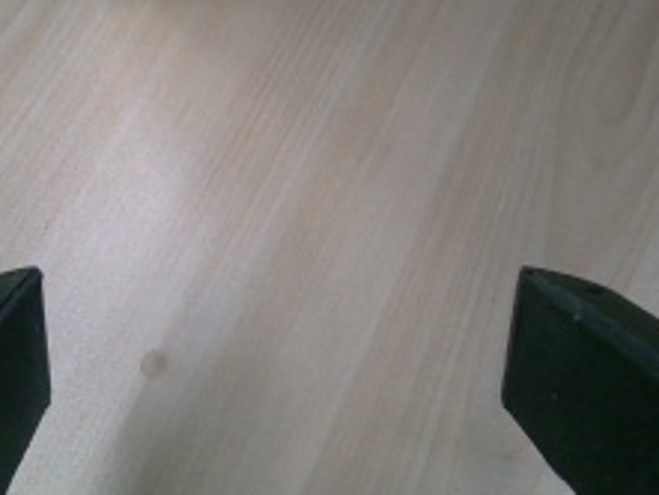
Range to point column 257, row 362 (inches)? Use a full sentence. The photo places point column 257, row 362 at a depth of 5.8 in.
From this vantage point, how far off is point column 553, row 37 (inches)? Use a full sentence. The depth of point column 553, row 37 is 7.8 in.
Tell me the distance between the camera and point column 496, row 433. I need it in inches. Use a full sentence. Point column 496, row 433 sits 6.1 in from the camera.
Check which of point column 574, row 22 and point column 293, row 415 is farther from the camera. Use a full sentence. Out of point column 574, row 22 and point column 293, row 415, the one further from the camera is point column 574, row 22.
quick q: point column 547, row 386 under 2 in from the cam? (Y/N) N
